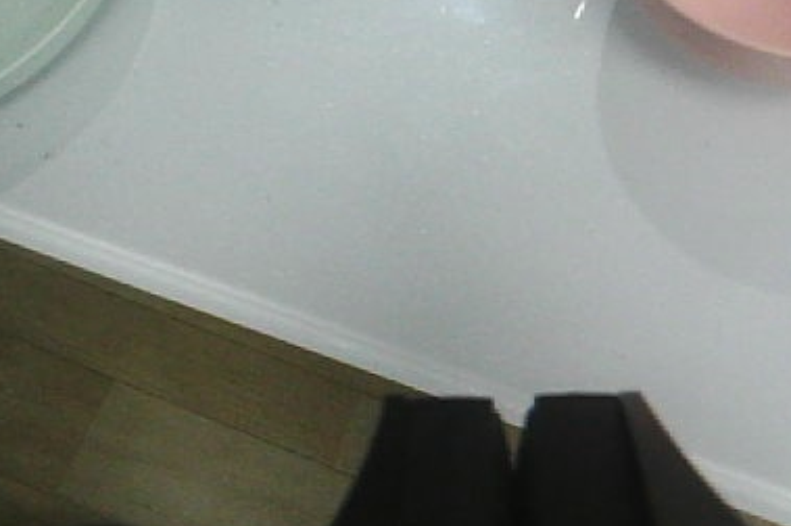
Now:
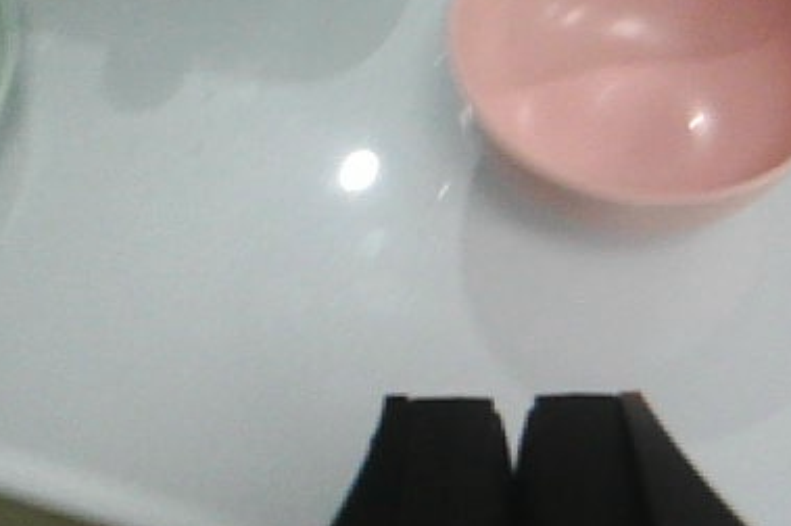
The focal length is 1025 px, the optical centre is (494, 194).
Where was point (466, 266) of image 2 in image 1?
[600, 110]
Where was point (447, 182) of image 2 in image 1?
[585, 20]
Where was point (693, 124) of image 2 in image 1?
out of view
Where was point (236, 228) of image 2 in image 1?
[367, 61]
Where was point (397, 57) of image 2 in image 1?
out of view
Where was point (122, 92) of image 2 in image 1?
out of view
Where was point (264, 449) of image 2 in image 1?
[397, 284]
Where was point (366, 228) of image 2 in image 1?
[498, 66]
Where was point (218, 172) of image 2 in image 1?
[348, 0]
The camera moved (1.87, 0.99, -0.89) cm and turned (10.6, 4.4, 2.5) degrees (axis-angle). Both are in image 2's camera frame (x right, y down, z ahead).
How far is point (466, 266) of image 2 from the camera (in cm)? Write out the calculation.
Same point in image 1: (600, 110)
Lens distortion: small
Corrected for the turn = (600, 110) rotated by (-10.6, -4.4, -2.5) degrees = (521, 297)
Parallax in x = 521 − 466 = 55 px
Pixels from centre = 521 − 494 = 27 px
Depth = (focal length × move right − pixels from centre × move ahead) ÷ parallax = (1025 × 1.87 − 27 × (-0.89)) ÷ 55 = (1916.75 − (-24.03)) ÷ 55 = 1940.78 ÷ 55 = 35.3 cm
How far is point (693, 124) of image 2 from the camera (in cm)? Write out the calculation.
Same point in image 1: out of view, so can't triangulate
Depth by eye ≈ 37.8 cm
